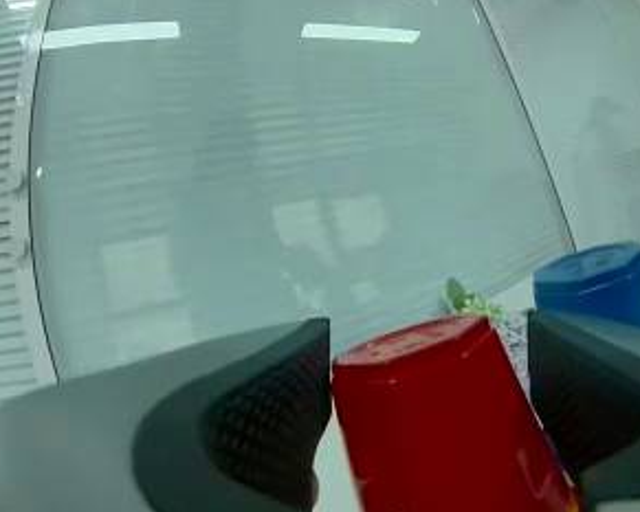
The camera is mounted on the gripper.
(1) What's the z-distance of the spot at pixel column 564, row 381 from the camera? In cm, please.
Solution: Around 6.5 cm
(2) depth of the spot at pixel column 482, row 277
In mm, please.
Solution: Around 646 mm
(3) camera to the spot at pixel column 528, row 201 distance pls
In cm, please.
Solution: Around 70.0 cm
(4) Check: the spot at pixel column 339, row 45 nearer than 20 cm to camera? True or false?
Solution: False
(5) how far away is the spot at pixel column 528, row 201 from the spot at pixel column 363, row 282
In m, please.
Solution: Around 0.473 m
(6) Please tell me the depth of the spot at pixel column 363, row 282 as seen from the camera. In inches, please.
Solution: Around 23.1 in
